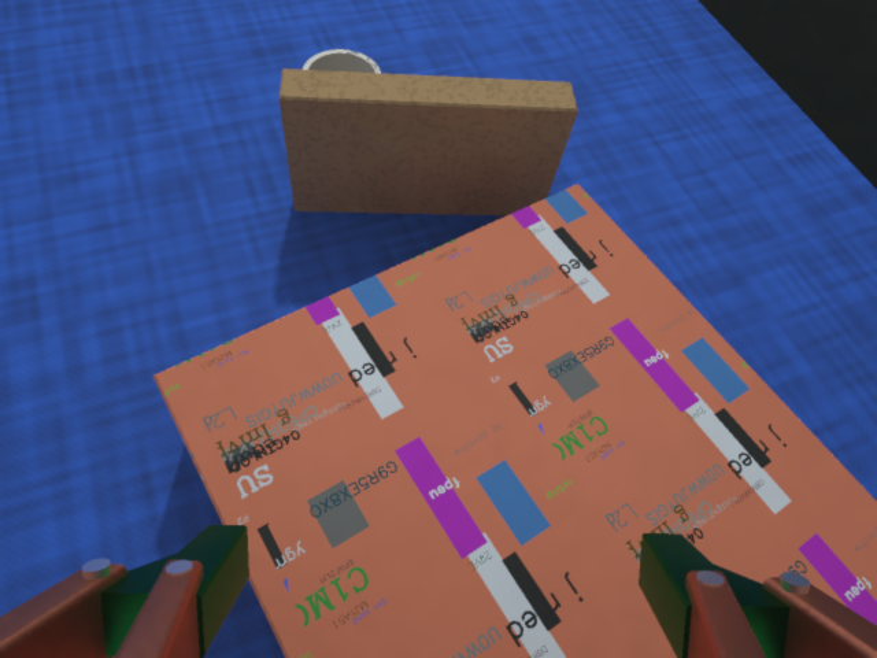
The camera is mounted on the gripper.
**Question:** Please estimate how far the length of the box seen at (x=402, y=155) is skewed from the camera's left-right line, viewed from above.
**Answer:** 3°

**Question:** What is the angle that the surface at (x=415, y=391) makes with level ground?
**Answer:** 0°

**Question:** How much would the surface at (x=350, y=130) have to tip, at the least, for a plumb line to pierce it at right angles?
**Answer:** 90°

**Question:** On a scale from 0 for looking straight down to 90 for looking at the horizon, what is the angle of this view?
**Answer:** 31°

